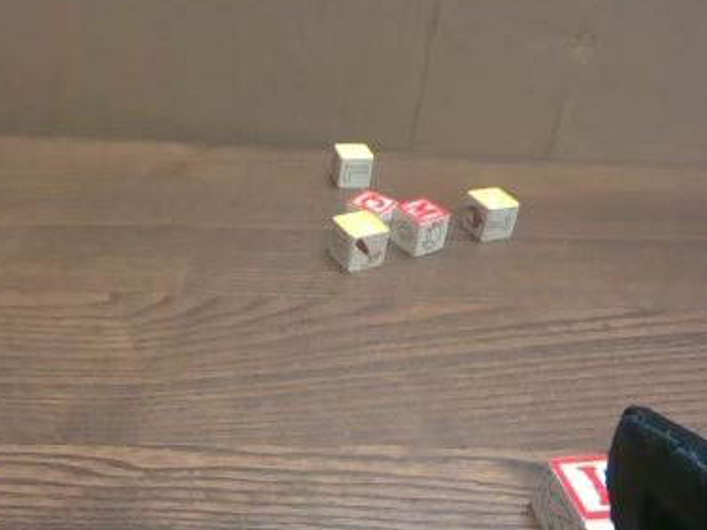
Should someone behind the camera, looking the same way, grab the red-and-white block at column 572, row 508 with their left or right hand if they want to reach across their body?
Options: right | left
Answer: left
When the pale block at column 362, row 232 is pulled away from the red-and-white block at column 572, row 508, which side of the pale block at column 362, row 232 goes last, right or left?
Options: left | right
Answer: right
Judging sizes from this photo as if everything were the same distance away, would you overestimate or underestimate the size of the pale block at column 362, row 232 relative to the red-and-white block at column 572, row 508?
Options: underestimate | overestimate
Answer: underestimate
